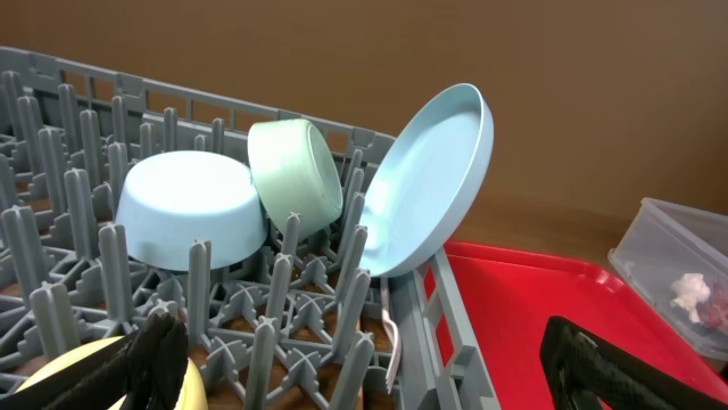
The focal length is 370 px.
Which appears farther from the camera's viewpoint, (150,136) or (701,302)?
(701,302)

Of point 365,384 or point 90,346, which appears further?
point 365,384

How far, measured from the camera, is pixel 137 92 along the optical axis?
16.90 inches

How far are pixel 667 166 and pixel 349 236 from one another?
25.48 inches

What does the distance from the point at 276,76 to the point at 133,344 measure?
53.5cm

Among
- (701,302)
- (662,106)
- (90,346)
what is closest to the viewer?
(90,346)

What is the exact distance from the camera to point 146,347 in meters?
0.078

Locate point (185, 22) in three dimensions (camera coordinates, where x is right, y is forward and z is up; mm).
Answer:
(-250, 512, 257)

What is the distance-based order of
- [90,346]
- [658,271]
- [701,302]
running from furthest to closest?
[658,271] > [701,302] > [90,346]

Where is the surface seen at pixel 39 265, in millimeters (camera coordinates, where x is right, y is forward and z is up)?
(-207, 232, -38)

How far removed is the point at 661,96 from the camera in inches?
23.30

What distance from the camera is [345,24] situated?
0.521 meters

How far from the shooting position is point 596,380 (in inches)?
2.88

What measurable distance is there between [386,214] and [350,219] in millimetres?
59

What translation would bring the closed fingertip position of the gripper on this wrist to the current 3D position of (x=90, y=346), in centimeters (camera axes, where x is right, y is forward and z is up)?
(-9.7, 3.6, -1.7)

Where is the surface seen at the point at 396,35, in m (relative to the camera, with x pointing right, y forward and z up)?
(0.046, 0.531, 0.246)

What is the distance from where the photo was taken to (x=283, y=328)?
0.958 feet

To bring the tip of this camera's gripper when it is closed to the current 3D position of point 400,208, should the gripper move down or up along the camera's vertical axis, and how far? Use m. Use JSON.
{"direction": "up", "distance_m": 0.031}

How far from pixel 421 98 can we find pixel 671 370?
1.490ft

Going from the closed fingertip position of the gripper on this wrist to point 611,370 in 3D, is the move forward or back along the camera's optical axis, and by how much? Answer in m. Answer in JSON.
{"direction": "back", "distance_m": 0.027}

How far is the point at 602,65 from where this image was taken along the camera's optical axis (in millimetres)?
564

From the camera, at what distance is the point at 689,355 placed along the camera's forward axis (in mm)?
384

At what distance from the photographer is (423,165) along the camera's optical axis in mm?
365

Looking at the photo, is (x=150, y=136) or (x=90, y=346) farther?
(x=150, y=136)

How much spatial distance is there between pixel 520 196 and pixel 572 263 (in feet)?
0.690

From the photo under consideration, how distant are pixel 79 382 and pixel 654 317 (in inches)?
21.21

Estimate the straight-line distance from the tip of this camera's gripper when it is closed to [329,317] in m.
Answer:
0.227
